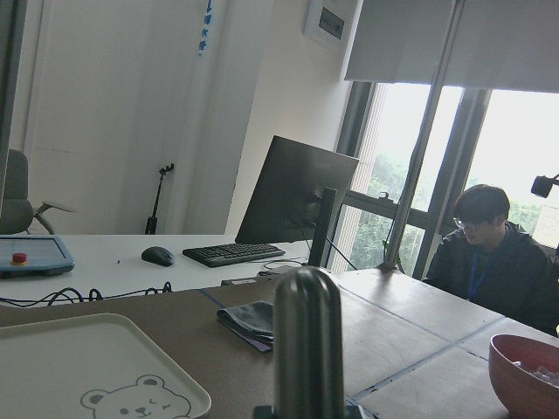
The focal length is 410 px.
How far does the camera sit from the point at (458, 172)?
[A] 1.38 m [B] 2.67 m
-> [B] 2.67 m
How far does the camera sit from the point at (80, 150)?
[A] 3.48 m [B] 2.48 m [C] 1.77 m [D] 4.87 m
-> [B] 2.48 m
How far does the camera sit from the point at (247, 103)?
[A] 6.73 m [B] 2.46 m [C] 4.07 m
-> [B] 2.46 m
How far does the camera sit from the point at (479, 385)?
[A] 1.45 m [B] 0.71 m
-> [B] 0.71 m
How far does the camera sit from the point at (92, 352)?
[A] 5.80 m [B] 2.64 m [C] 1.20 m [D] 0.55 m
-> [D] 0.55 m
